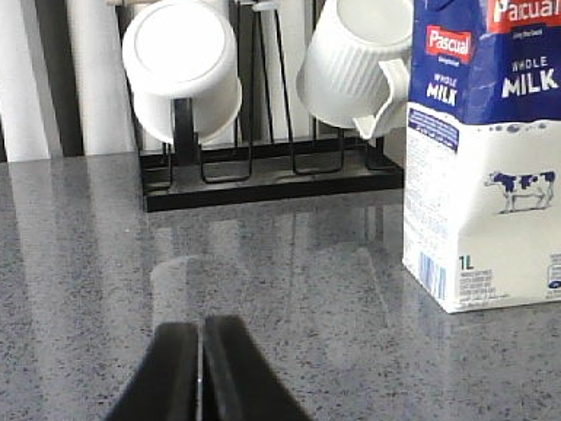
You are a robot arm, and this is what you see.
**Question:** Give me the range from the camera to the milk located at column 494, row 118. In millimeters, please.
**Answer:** about 360 millimeters

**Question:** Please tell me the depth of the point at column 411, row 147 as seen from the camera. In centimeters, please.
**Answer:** about 43.9 centimeters

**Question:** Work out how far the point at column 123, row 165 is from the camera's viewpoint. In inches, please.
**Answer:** about 27.4 inches

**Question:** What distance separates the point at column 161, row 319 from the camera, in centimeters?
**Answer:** about 40.8 centimeters

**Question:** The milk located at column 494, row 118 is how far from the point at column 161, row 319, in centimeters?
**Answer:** about 20.9 centimeters

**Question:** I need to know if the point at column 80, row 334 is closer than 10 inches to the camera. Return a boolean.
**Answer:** false

